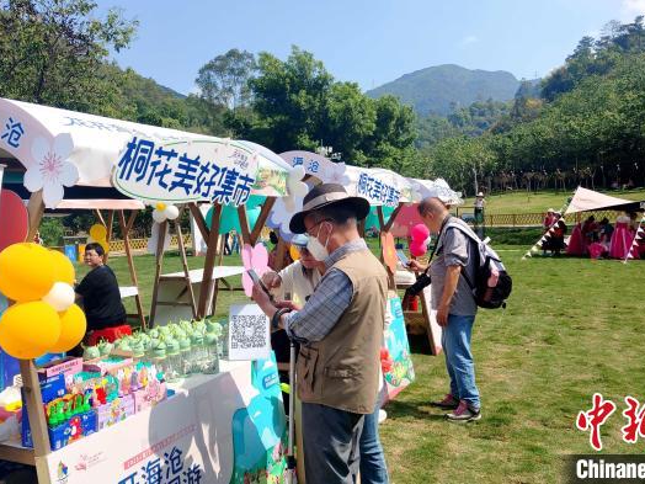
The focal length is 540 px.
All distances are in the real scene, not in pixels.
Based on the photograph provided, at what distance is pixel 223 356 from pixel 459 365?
198 centimetres

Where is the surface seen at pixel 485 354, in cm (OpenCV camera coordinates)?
(194, 134, 649)

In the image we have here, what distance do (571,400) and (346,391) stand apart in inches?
134

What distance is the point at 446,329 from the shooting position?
4.39m

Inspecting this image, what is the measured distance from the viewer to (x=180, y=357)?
3120 mm

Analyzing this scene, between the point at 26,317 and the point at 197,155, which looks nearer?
the point at 26,317

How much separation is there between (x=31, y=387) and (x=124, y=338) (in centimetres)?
105

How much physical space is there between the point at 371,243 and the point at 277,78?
1632 centimetres

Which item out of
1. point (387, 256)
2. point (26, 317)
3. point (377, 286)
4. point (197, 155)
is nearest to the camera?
point (26, 317)

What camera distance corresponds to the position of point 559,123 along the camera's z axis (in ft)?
173

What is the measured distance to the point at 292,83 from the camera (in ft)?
113

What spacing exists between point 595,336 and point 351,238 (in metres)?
5.94

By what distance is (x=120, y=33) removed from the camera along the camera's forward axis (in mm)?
22307

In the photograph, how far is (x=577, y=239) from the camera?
56.6 ft

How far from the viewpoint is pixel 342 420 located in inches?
94.8

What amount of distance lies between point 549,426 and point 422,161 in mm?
57827

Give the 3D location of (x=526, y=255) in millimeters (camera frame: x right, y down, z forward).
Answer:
(6316, 419, 16950)

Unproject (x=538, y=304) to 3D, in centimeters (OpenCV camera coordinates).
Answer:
(372, 108, 943)

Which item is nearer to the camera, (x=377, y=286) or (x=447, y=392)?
(x=377, y=286)

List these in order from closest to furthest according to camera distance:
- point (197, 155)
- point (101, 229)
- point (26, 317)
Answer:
point (26, 317)
point (197, 155)
point (101, 229)

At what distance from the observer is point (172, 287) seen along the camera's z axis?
8.44 metres

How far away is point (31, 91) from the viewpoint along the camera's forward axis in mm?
21878
